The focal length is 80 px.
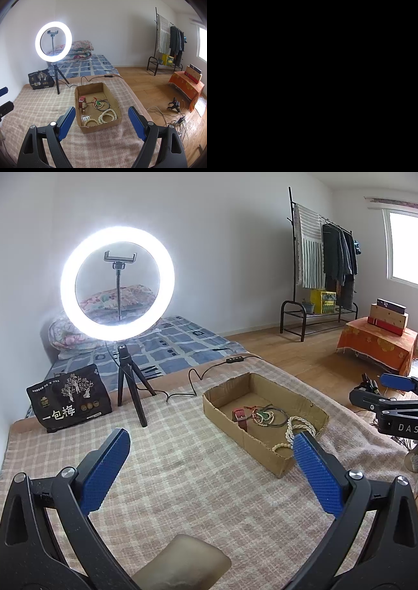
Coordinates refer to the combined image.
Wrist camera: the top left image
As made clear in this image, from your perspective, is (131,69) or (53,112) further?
(131,69)

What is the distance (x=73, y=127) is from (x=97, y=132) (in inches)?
4.03

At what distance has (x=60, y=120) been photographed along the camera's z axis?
0.08 m

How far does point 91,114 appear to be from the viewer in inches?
13.55

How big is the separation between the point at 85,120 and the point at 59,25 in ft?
1.65

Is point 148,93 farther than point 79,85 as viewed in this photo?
Yes

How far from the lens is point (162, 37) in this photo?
3.664 feet

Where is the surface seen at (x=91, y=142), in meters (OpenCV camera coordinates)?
(-0.039, 0.203, 0.231)

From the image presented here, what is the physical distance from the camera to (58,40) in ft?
3.91

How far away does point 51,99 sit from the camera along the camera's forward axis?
41.9 cm

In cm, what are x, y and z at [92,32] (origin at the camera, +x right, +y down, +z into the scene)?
(-19.9, -107.6, 131.9)

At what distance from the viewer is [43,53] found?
36.9 centimetres

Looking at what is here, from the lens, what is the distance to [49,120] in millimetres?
296

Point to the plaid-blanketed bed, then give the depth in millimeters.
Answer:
[39,106], 363 millimeters

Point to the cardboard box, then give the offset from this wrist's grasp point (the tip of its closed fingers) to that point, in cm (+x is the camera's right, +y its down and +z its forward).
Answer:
(101,127), offset (-0.4, 11.2, 12.8)

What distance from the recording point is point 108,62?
43.36 inches

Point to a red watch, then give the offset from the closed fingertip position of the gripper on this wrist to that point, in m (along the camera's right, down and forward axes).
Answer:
[82,102], offset (-0.088, 0.036, 0.211)

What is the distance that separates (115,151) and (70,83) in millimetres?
533

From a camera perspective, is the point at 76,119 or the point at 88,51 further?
the point at 88,51

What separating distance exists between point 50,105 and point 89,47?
0.94 m
